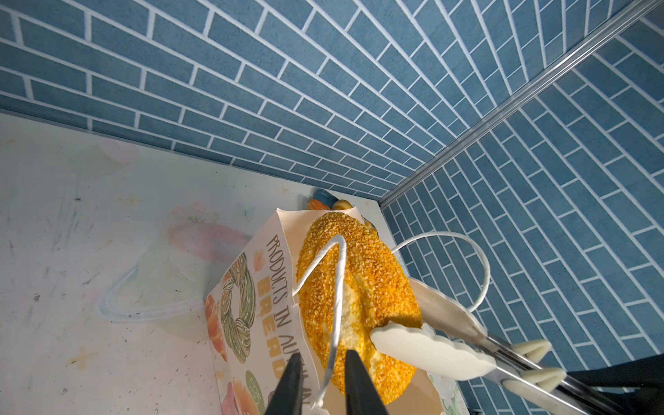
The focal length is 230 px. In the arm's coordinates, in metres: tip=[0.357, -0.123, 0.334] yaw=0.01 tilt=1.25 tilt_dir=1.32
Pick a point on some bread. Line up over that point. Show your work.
Bread: at (379, 297)
Where the gripper would land: (161, 412)
Gap right in the image ≈ 0.055 m
Gap up in the image ≈ 0.042 m
Image right, in the arm's axes = (cos(yaw), sin(yaw)) = (cos(0.01), sin(0.01)) = (1.000, 0.010)
Image up, in the arm's axes = (-sin(yaw), cos(yaw)) = (-0.010, 1.000)
Move = gap right · image right + gap up · image up = 0.055 · (1.000, 0.010) + 0.042 · (-0.010, 1.000) = (0.055, 0.043) m
New position = tip + move = (0.357, -0.123) + (0.055, 0.043) = (0.412, -0.080) m
Length of the move = √(0.055² + 0.043²) = 0.070 m
Lined up before the move (within 0.02 m)? 0.070 ≥ 0.02, so no
